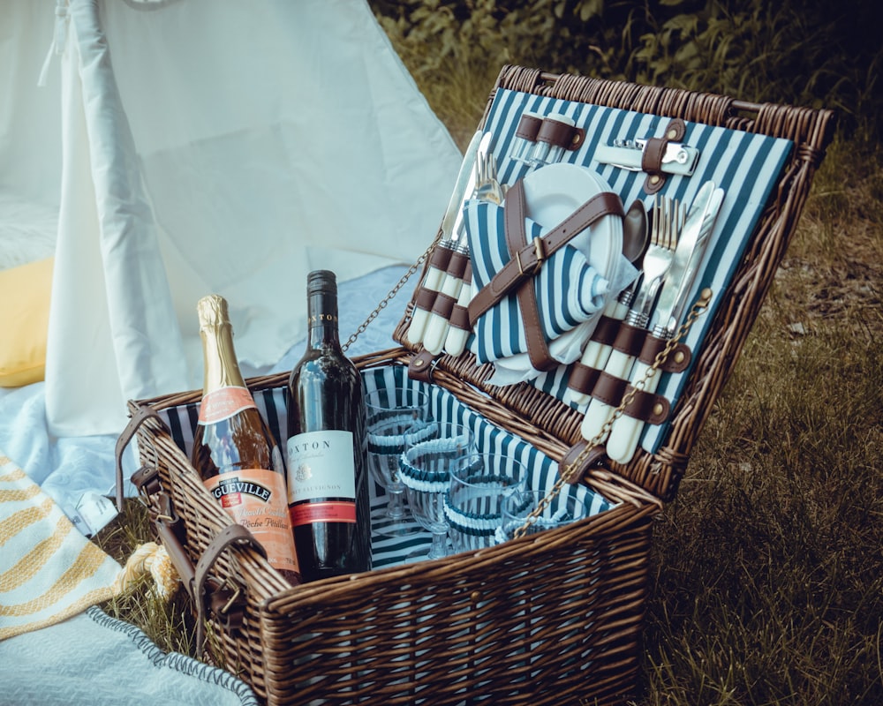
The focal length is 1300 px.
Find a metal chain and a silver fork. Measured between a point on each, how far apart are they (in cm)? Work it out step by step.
Metal chain: pixel (616, 413), depth: about 104.2 cm
Silver fork: pixel (642, 302), depth: about 104.9 cm
Difference in the image plane: about 9.2 cm
Depth difference = 104.9 - 104.2 = 0.7 cm
Distance = sqrt(difference in the image plane^2 + depth difference^2) = sqrt(9.2^2 + 0.7^2) = 9.2 cm
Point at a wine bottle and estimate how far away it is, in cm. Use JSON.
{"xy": [327, 447], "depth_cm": 106.6}
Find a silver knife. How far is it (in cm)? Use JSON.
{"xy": [670, 306], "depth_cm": 103.0}
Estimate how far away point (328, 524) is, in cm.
106.7
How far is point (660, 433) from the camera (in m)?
1.025
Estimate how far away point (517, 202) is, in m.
1.129
